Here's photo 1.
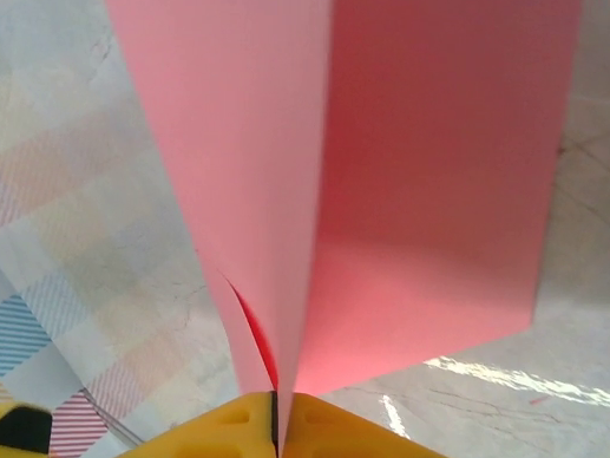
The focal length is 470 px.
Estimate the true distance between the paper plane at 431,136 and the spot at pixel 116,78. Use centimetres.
~10.7 centimetres.
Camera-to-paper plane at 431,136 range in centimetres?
~8.4 centimetres.
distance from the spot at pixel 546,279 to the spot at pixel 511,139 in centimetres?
~2.8 centimetres.
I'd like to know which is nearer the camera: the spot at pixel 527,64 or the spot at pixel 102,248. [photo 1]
The spot at pixel 527,64.
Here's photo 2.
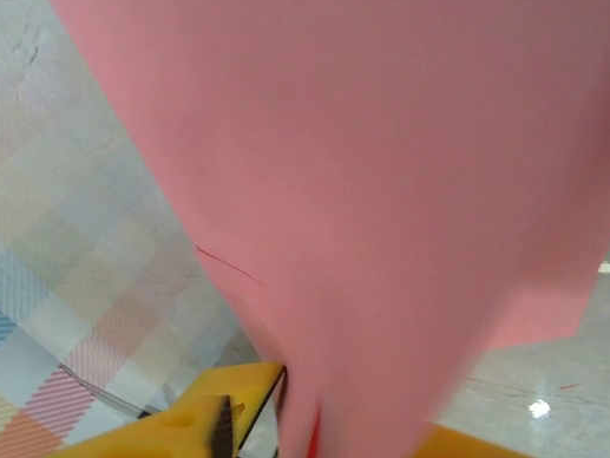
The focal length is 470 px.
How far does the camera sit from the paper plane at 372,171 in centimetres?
~8.7 centimetres.
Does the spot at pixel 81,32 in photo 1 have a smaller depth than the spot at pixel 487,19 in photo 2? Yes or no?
No.
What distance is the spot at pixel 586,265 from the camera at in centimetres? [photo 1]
~8.1 centimetres.
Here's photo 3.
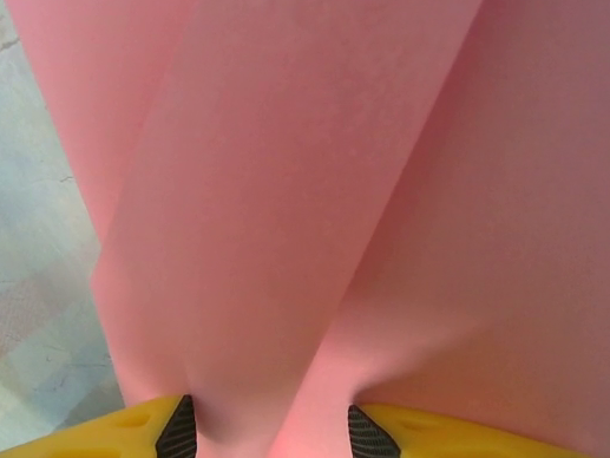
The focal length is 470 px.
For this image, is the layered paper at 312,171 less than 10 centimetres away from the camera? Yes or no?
Yes.
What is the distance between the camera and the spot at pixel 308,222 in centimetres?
~6.5 centimetres.
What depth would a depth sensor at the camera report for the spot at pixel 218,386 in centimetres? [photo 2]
~14.0 centimetres.
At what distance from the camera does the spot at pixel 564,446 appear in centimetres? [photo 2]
~12.3 centimetres.
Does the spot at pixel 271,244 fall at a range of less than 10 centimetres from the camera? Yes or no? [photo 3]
Yes.
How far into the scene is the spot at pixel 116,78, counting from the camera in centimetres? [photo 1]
~14.4 centimetres.
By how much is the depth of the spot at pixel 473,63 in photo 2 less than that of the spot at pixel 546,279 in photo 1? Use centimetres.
2.2 centimetres.
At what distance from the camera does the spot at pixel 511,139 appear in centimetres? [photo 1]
~7.6 centimetres.
